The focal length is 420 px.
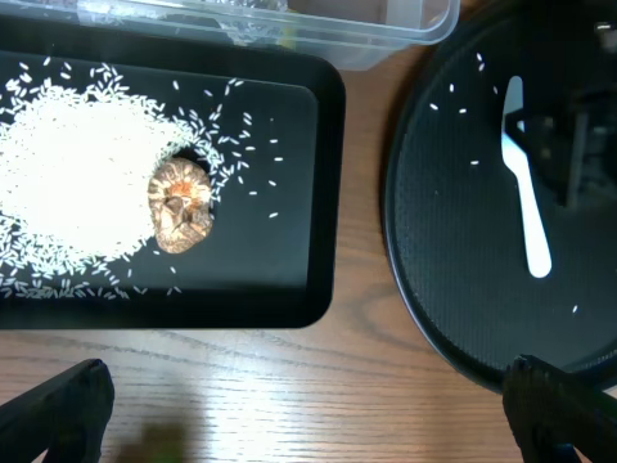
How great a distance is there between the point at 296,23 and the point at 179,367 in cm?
25.2

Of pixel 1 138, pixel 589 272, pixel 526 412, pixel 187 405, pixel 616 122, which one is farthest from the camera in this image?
pixel 589 272

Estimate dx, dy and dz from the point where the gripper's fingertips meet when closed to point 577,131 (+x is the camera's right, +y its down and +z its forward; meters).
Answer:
(0.151, -0.089, 0.135)

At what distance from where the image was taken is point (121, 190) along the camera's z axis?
0.29m

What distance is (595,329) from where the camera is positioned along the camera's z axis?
15.53 inches

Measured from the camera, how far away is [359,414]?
35.3cm

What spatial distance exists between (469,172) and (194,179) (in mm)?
224

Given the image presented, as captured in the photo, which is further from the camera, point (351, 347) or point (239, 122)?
point (351, 347)

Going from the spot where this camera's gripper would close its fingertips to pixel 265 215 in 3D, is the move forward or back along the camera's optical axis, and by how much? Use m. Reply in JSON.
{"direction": "forward", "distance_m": 0.224}

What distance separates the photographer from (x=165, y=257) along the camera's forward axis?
1.003 ft

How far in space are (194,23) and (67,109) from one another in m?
0.12

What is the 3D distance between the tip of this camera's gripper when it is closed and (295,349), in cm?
24.9

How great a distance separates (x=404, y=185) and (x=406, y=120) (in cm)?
5.2

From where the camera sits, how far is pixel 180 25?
9.28 inches

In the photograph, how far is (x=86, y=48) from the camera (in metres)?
0.27

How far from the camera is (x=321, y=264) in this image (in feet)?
1.05

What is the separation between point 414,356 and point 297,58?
25.8 cm

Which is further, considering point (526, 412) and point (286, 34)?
point (286, 34)

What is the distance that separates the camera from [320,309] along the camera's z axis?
311mm

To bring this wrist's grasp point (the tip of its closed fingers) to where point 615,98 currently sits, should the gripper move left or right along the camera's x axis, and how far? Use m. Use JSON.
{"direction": "right", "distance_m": 0.167}

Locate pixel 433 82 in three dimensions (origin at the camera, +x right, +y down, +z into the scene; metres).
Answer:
(0.101, -0.120, 0.336)

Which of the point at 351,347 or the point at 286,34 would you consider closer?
the point at 286,34

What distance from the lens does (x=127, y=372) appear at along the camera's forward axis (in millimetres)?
309

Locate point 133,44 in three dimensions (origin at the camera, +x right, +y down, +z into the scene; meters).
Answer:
(-0.115, -0.122, 0.272)

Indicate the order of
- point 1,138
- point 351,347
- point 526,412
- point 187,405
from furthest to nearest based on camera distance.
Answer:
point 351,347 > point 187,405 > point 1,138 > point 526,412

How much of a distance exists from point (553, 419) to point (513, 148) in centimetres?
32.5

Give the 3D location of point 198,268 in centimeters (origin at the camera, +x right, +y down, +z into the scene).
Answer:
(-8.2, 2.7, 31.2)
